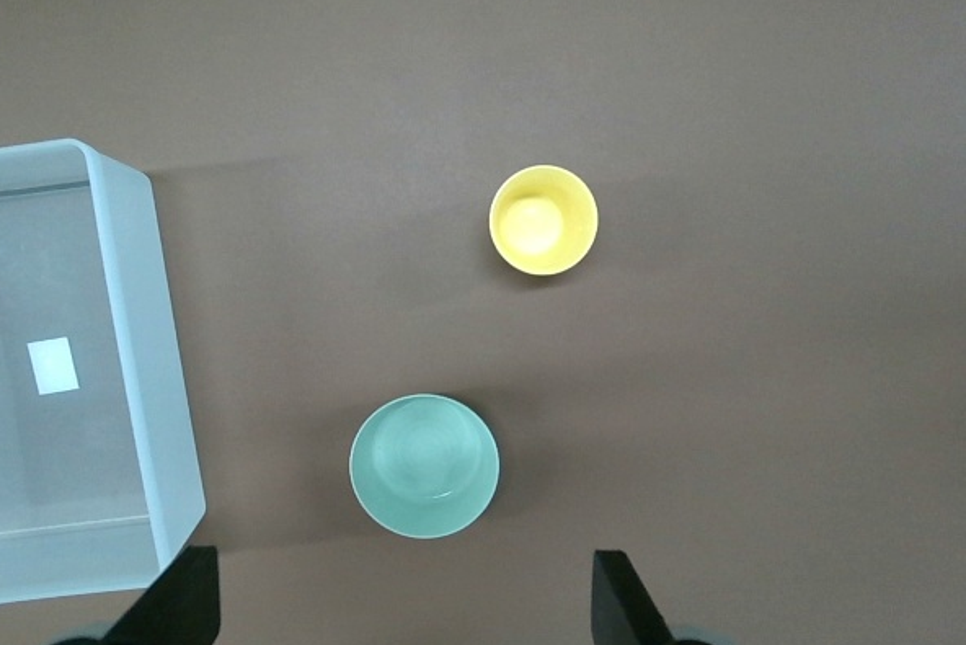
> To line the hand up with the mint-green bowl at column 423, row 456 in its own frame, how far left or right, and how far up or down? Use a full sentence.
In the gripper's frame, pointing the fingers straight at the mint-green bowl at column 423, row 456 calls for a shift of 1.3 cm to the left and 9.0 cm down.
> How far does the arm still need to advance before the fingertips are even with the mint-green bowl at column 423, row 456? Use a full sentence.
The fingertips would draw even with the mint-green bowl at column 423, row 456 after a forward move of 38.3 cm.
